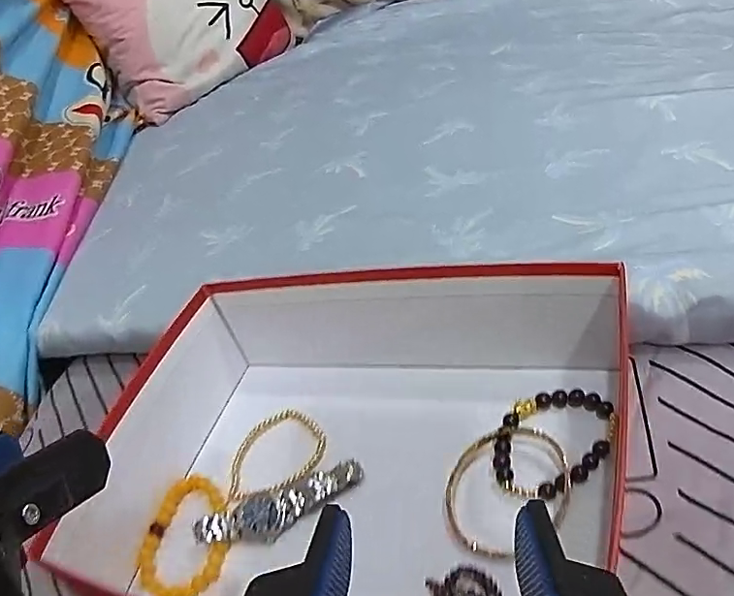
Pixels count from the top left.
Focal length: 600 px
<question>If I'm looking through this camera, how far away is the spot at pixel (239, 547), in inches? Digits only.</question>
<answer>10.4</answer>
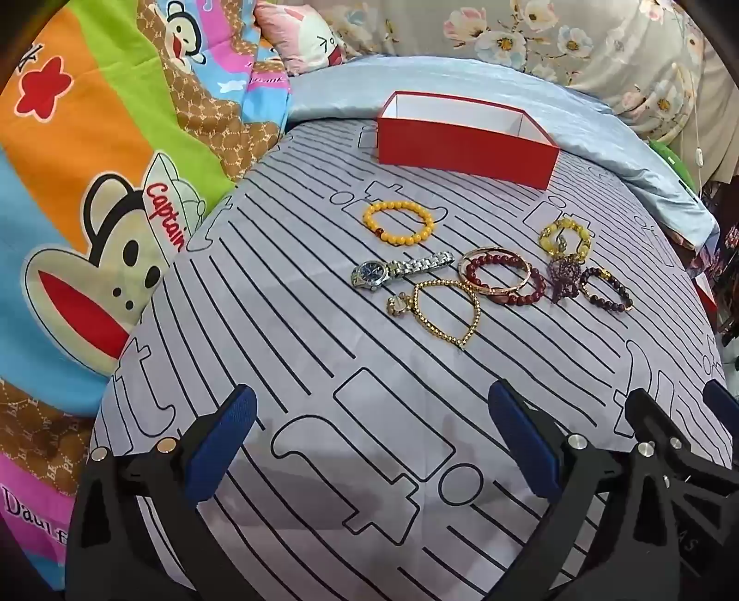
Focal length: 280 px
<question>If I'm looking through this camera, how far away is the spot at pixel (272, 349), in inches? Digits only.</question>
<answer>7.3</answer>
